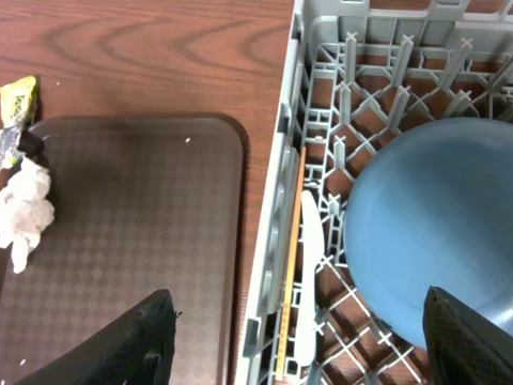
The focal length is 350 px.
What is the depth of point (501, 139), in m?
0.247
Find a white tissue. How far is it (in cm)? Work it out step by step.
Pixel: (22, 206)
Edges: (2, 247), (47, 170)
Apparent span = √((47 - 2)² + (247 - 170)²) = 89 px
Physical span ≈ 10.3 cm
Depth = focal length · physical span / apparent span = 350 · 10.3 / 89 = 40.5 cm
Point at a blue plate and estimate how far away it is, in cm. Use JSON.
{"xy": [477, 219], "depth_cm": 23.8}
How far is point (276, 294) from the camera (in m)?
0.337
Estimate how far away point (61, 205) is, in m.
0.421
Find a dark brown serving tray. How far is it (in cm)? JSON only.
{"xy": [139, 239], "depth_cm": 40.1}
